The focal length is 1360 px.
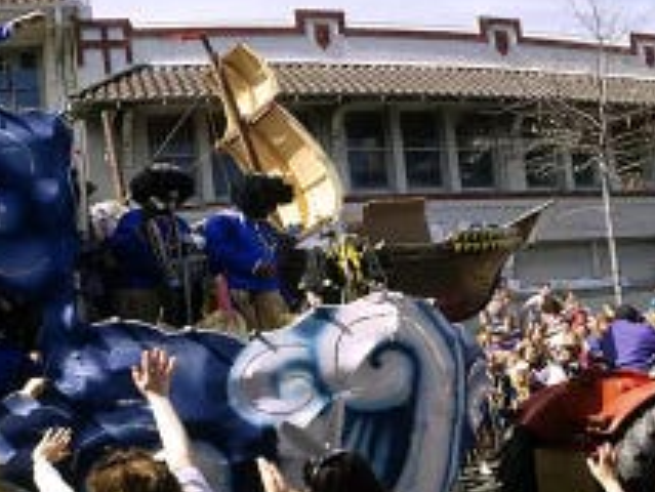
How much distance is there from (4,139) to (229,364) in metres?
1.49

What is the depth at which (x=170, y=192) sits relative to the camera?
7.14 metres

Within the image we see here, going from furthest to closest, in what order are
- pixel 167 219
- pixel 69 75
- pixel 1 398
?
pixel 69 75 > pixel 167 219 > pixel 1 398

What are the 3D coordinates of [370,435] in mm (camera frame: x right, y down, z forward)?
(189, 883, 6442)

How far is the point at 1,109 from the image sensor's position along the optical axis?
6.35 m

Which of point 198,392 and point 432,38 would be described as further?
point 432,38

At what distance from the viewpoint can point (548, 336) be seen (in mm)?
13369

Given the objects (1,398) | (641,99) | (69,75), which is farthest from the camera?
(641,99)

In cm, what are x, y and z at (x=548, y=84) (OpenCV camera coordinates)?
(389, -290, 2569)

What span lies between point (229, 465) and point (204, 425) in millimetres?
220

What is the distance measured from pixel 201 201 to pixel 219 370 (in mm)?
16072

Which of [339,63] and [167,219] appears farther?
[339,63]

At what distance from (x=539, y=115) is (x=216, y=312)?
18.5 m

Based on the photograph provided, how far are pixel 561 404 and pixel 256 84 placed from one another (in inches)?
104

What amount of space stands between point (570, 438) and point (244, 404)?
9.08ft

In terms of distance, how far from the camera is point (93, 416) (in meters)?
6.05

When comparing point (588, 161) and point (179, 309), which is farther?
point (588, 161)

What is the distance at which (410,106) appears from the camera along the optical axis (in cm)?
2446

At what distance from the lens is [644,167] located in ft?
91.8

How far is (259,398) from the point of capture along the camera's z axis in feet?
20.6

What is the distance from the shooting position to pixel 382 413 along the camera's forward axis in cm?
649

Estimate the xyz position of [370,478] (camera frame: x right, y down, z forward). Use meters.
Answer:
(0.09, 0.51, 3.04)

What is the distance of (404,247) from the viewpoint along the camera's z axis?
837 centimetres
